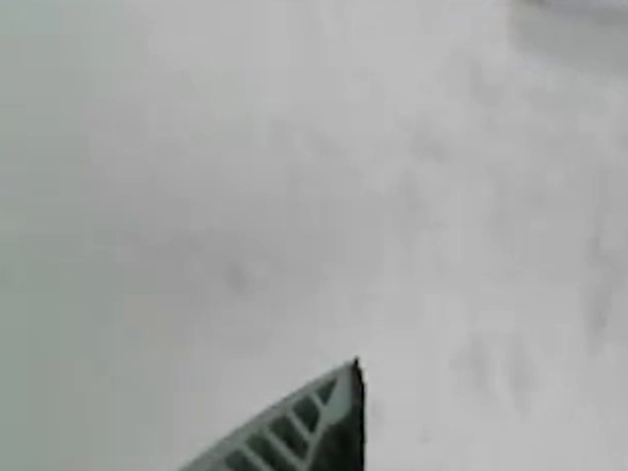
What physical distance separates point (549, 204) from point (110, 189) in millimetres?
115

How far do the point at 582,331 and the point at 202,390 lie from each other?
9.8 cm

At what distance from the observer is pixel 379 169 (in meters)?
0.229

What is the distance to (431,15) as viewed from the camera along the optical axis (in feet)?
0.733

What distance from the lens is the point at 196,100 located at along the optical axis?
0.243m

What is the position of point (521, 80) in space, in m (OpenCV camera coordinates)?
(0.050, -0.037, 0.218)

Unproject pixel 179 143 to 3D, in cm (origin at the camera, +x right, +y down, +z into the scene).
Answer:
(-3.5, -2.4, 24.4)

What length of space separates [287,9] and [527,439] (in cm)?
12.2

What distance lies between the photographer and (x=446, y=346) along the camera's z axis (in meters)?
0.225

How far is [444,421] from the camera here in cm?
22.5

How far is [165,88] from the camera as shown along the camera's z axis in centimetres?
24.5

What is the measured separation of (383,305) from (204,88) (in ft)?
0.239

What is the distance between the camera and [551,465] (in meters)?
0.218

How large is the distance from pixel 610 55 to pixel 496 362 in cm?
7.8

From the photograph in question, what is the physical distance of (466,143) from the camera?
22.2cm

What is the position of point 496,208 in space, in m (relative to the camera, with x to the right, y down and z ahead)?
(0.044, -0.007, 0.220)

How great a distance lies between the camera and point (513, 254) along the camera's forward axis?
21.9 centimetres

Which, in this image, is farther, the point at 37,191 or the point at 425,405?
the point at 37,191

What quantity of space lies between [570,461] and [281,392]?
73 millimetres

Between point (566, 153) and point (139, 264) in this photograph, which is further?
point (139, 264)
